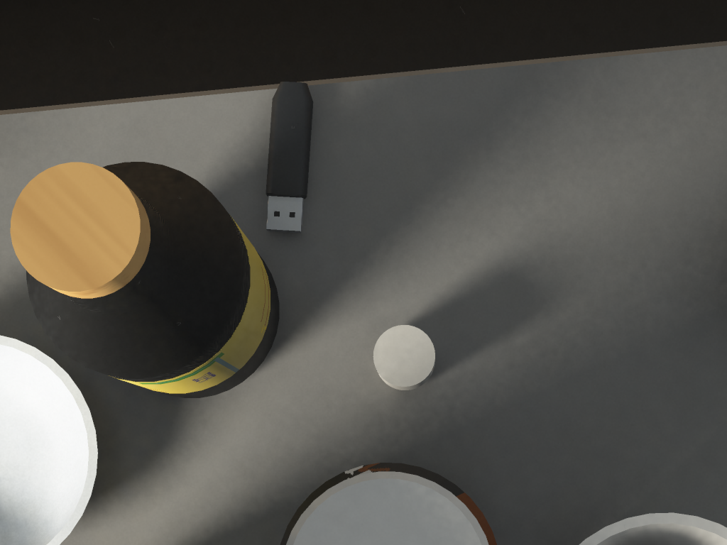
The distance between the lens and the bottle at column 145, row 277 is 19 inches.
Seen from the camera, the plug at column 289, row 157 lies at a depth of 27 inches.
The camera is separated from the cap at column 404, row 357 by 26 inches.
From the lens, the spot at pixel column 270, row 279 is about 26 inches away.
